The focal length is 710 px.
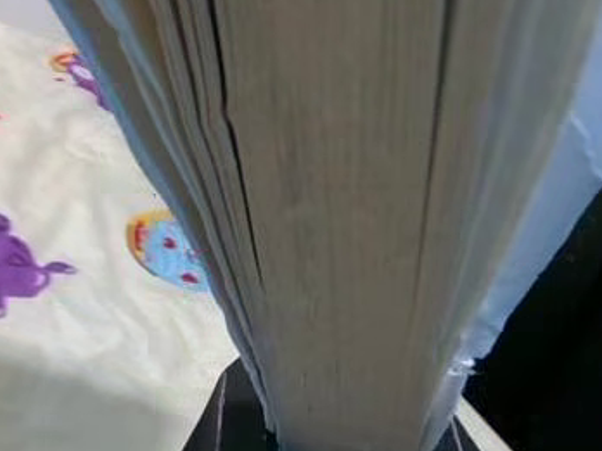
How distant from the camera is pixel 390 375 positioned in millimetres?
64

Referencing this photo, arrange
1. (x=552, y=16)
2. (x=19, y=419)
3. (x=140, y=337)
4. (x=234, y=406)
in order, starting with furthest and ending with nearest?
(x=140, y=337) > (x=19, y=419) > (x=234, y=406) > (x=552, y=16)

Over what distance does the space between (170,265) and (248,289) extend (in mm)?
542

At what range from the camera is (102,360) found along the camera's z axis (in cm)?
43.8

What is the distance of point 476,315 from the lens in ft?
0.203

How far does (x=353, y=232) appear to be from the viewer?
0.198ft

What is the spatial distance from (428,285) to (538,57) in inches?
0.78

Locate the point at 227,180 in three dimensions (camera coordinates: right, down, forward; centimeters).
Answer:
(-0.6, -0.4, 6.1)

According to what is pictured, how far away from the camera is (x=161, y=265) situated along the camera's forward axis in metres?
0.589

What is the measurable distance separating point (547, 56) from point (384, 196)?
0.016 metres

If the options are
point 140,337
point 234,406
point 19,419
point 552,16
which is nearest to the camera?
point 552,16

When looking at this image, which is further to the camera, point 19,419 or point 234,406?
point 19,419

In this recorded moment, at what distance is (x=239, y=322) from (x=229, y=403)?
0.020m

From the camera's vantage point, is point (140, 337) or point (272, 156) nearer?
point (272, 156)

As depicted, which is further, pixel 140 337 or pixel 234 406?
pixel 140 337

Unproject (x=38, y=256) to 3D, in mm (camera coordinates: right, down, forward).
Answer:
(-193, 23, 516)

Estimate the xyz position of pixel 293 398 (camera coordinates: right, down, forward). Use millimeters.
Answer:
(-1, 17, 68)

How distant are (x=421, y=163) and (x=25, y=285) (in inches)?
18.16

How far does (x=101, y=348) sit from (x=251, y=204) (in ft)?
1.361

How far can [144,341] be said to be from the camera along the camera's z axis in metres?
0.480

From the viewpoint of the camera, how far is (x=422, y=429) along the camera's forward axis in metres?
0.068

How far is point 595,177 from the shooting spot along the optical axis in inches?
2.39

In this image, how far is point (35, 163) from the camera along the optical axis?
0.650 m
